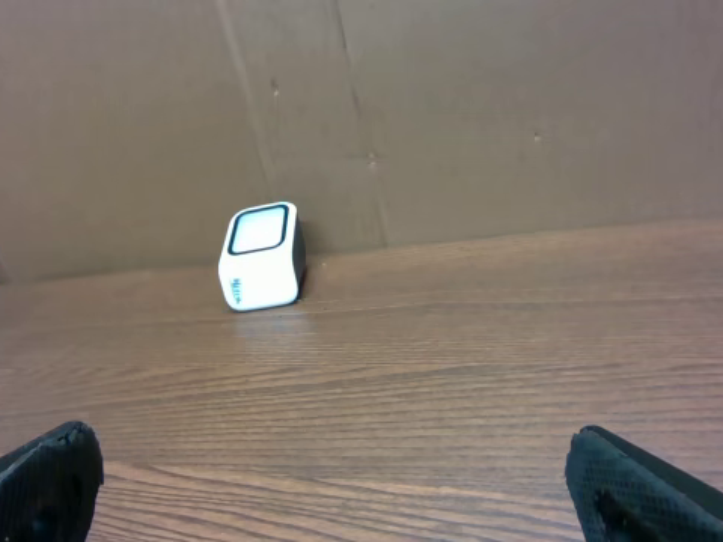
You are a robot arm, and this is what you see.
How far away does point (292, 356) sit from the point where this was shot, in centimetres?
Depth: 46.6 centimetres.

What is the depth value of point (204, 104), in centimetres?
Estimated at 63.0 centimetres.

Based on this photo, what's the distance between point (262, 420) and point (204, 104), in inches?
That's roughly 17.1 inches.

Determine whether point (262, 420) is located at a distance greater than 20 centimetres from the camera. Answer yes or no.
Yes.

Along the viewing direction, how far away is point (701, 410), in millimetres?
It's about 315 millimetres away.

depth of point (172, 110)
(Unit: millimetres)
That's 647 millimetres.

